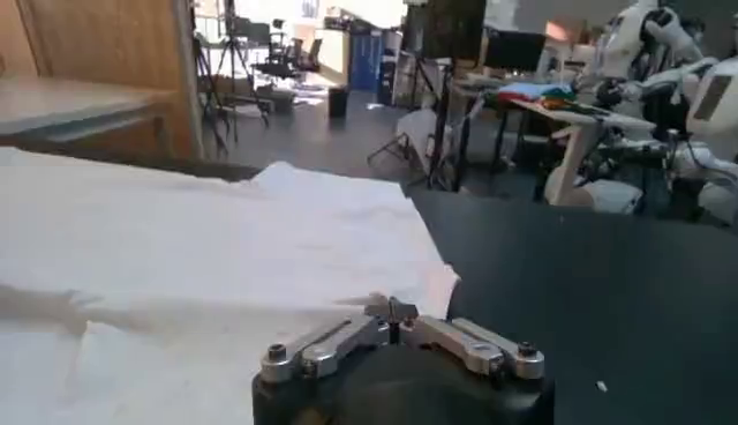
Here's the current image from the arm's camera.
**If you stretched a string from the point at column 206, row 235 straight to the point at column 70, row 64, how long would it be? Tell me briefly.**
Looks like 1.38 metres.

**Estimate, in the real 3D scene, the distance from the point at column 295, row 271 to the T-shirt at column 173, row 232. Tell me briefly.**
Somewhere around 0.14 metres.

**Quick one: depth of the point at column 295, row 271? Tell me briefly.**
Approximately 0.32 metres.

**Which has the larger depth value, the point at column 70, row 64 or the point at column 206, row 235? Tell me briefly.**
I'd go with the point at column 70, row 64.

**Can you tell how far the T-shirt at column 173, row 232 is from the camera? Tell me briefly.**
Roughly 0.36 metres.

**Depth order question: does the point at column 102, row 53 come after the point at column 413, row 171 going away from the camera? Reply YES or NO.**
NO

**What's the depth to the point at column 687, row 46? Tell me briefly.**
That's 2.15 metres.

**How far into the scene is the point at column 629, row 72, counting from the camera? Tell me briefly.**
Its depth is about 2.38 metres.

